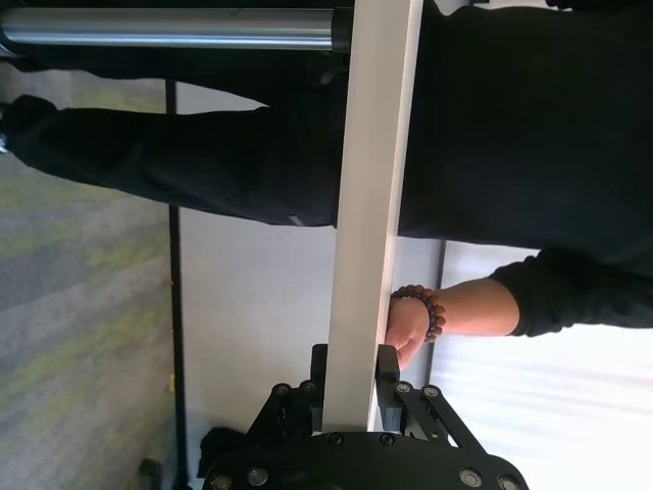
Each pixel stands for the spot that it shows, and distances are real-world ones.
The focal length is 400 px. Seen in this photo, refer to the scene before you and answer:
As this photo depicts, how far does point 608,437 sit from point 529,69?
1300 millimetres

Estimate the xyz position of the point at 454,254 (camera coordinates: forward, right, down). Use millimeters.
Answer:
(1294, 412, 24)

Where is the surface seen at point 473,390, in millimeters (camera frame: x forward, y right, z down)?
(1359, 501, 486)

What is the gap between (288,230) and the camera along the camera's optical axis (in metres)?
1.425

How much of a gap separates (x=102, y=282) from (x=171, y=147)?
2.301ft

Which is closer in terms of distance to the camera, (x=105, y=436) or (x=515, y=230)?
(x=515, y=230)

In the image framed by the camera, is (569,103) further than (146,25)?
Yes

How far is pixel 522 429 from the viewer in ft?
4.396

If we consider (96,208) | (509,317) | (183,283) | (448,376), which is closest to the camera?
(509,317)

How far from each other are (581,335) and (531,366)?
0.181 meters

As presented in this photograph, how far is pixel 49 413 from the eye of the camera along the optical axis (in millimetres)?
1061

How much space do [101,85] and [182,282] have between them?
740 mm

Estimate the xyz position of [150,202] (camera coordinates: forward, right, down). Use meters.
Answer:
(1.387, -0.609, -0.154)

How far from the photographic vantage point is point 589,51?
510 mm

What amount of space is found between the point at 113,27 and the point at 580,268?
0.690 m

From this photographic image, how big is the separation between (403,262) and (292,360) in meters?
0.563

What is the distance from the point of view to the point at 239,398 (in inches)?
63.21

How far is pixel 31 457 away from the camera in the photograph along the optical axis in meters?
1.019

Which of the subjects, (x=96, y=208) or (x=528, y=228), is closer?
(x=528, y=228)

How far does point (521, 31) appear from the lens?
0.537 metres

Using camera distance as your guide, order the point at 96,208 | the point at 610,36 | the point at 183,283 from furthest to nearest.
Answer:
1. the point at 183,283
2. the point at 96,208
3. the point at 610,36

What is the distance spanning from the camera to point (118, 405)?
1322mm

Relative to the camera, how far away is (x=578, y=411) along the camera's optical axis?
50.63 inches
